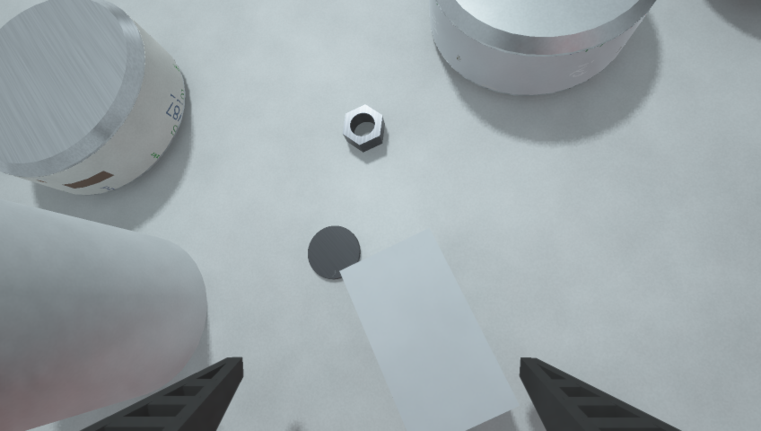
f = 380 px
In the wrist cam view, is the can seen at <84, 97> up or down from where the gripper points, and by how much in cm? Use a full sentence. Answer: From the hand camera's perspective, the can seen at <84, 97> is offset from the gripper centerline by 8.6 cm up.
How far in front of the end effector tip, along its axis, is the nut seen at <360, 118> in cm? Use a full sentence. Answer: Counting only the direction the gripper points, the nut seen at <360, 118> is ahead of the jaw tips by 6.4 cm.
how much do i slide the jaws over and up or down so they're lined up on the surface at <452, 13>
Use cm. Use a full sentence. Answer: Getting the TCP in line with the surface at <452, 13> takes 2.6 cm to the right and 11.5 cm up.
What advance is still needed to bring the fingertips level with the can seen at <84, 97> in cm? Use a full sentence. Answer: The axial distance from the jaws to the can seen at <84, 97> is 5.0 cm.
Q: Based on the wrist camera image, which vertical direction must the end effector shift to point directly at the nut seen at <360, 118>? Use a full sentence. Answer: Per the wrist feed, pointing the jaws at the nut seen at <360, 118> needs a move up.
